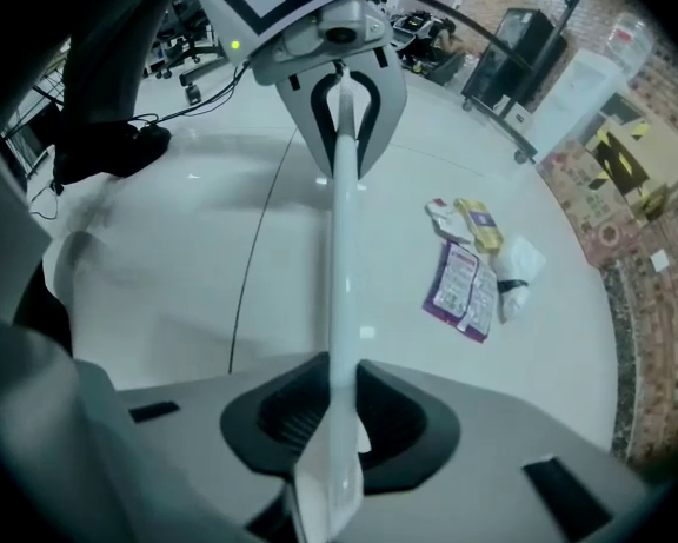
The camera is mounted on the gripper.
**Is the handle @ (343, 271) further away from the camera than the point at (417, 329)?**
No

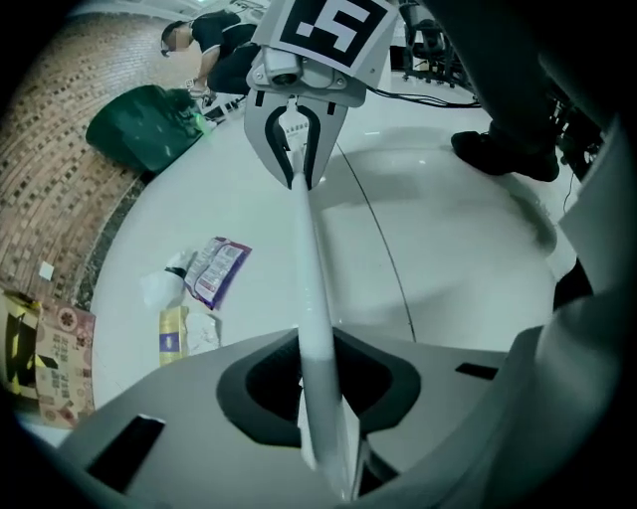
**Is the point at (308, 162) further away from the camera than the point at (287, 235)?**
No

